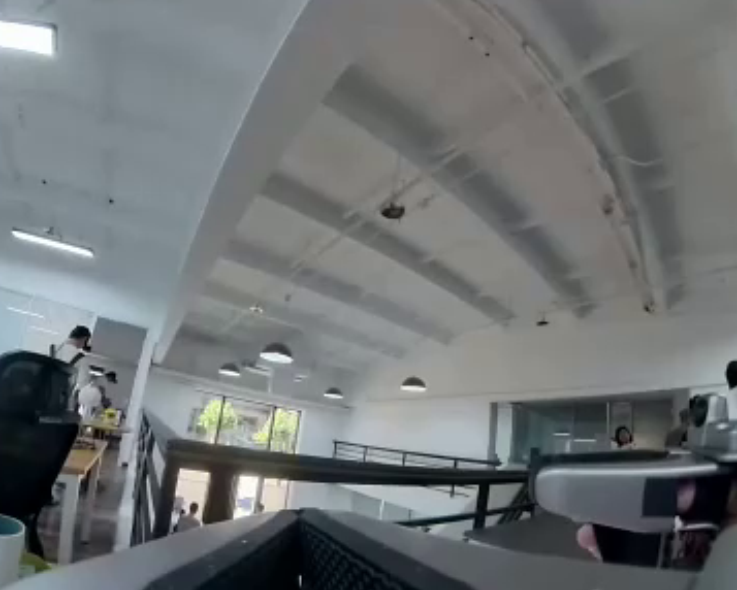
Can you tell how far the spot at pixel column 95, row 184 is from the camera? 119.5in
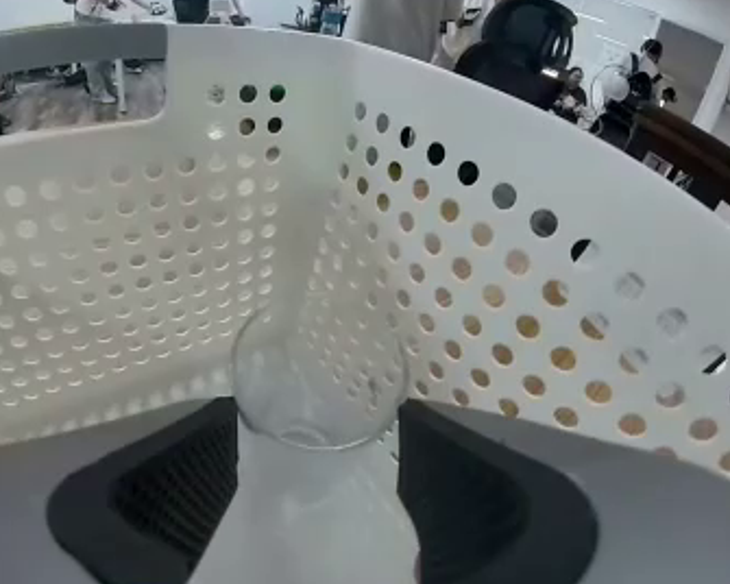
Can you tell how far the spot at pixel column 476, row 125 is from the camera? 4.3in
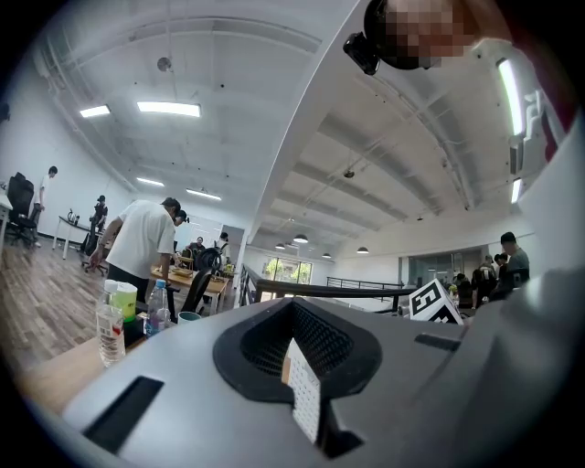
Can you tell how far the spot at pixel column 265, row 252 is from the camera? 232.6in
